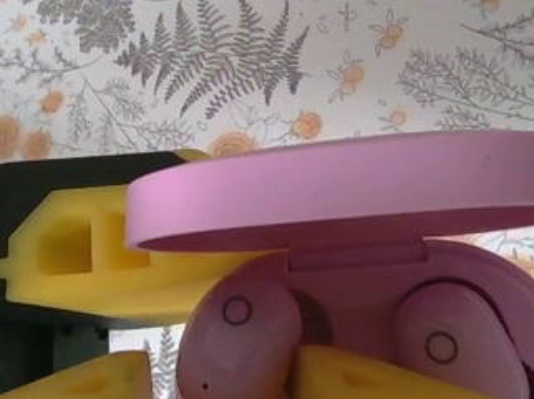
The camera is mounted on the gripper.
(1) On the wrist camera, does the arm need to shift up or down to be pointed dead at the pink charging case near (360, 184)?
Solution: up
(2) Looking down from my wrist, is the pink charging case near (360, 184) off to my left? (yes/no)
Solution: no
